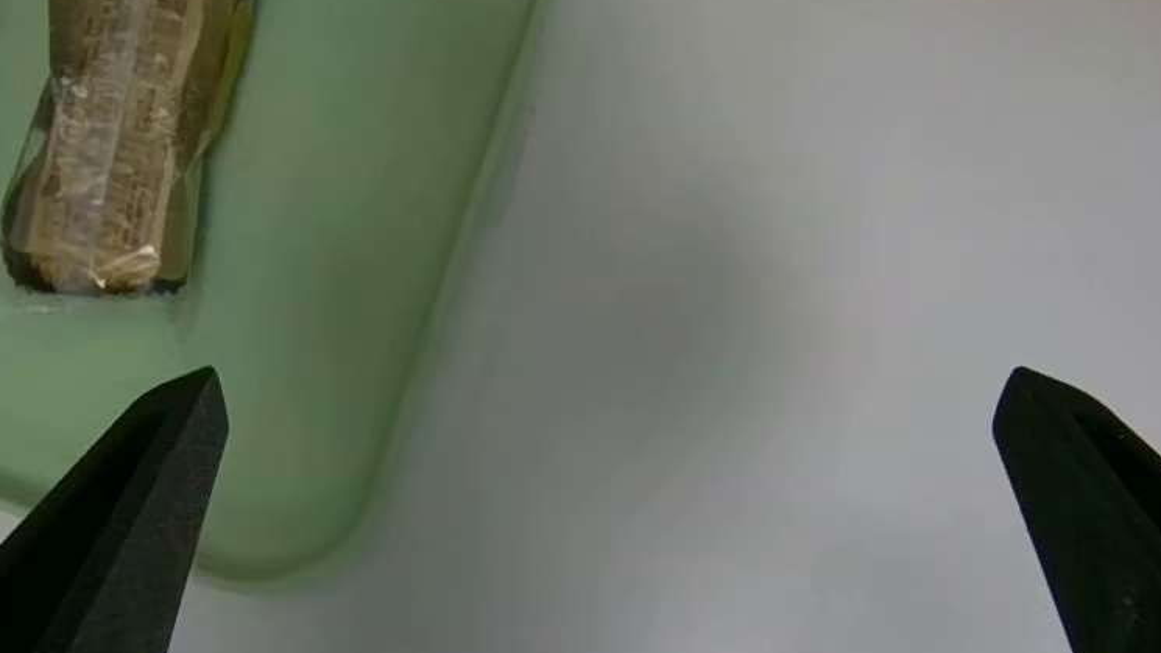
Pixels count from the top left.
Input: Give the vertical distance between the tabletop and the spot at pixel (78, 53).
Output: It's 0.03 m up.
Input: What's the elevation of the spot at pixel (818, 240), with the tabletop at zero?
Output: It's 0.00 m up.
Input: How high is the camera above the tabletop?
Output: The camera is at 0.26 m.
